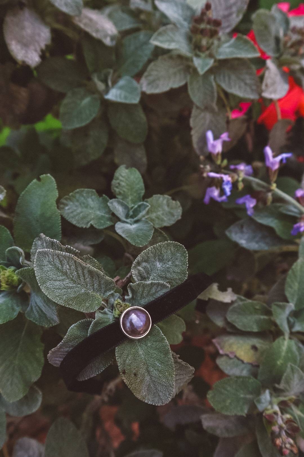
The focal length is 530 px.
Q: Camera distance of the black velvet ribbon at pixel (118, 337)? No need to be exact.
A: 24 cm.
Q: Along the viewing direction, how far away is the silver bezel setting at pixel (125, 332)? No need to be exact.
A: 24 cm.
Q: For my lab report, what is the width of the black velvet ribbon at pixel (118, 337)? No need to be exact.
A: 1 cm.
